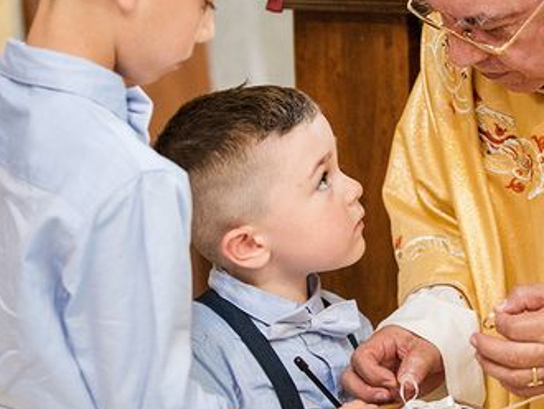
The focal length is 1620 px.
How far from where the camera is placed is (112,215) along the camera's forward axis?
184 centimetres

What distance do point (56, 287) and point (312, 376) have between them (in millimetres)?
577

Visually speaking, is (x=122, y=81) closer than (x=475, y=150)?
Yes

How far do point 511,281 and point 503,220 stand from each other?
0.11 meters

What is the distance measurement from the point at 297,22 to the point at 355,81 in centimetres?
18

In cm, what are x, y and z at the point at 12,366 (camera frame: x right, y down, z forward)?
(-31, 19, 195)

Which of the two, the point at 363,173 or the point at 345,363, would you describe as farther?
the point at 363,173

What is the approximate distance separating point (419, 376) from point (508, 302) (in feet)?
0.70

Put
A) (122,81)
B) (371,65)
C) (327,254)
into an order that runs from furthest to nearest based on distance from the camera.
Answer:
(371,65)
(327,254)
(122,81)

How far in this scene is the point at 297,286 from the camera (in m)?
2.45

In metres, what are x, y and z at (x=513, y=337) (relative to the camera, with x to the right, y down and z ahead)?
(0.35, 0.19, 2.35)

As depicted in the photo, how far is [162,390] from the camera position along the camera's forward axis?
188 centimetres

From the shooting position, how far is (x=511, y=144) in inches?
109

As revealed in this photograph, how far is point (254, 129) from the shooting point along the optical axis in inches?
93.9

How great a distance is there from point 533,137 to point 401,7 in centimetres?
41

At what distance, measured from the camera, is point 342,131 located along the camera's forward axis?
3.17m

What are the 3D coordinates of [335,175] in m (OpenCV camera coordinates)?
(0.10, -0.04, 2.45)

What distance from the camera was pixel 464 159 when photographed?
2830mm

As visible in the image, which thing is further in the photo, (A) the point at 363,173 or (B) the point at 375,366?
(A) the point at 363,173

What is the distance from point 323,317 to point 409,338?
0.62ft

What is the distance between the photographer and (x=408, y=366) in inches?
98.1

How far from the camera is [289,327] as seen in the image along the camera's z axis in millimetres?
2399

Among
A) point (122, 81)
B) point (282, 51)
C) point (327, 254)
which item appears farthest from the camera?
point (282, 51)
